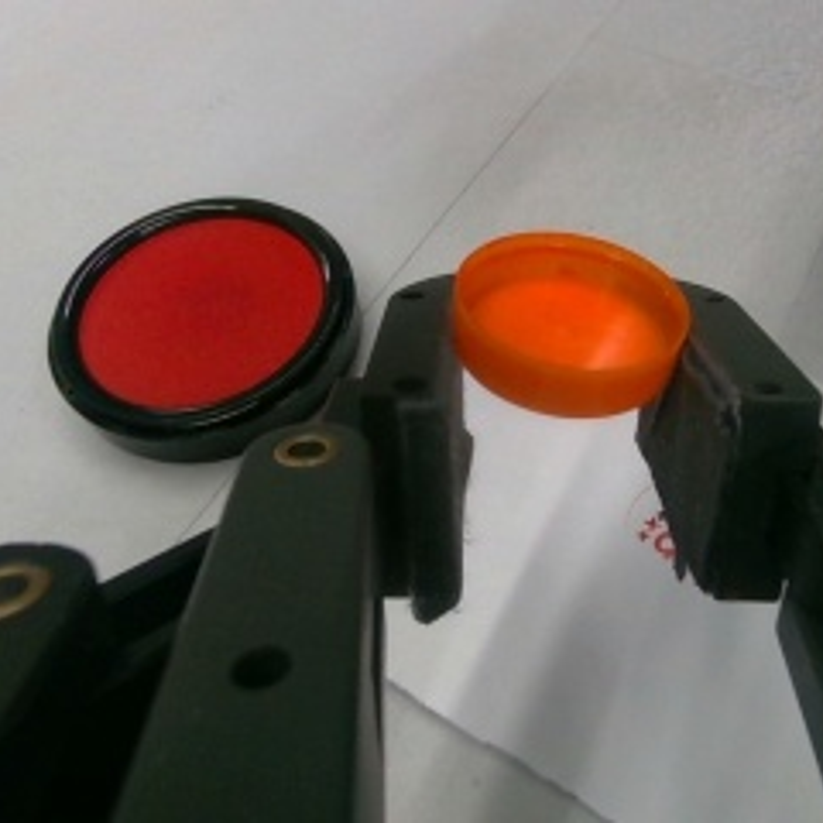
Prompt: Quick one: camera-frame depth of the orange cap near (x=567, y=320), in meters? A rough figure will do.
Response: 0.08 meters

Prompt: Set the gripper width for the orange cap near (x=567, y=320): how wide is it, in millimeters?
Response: 26 millimeters

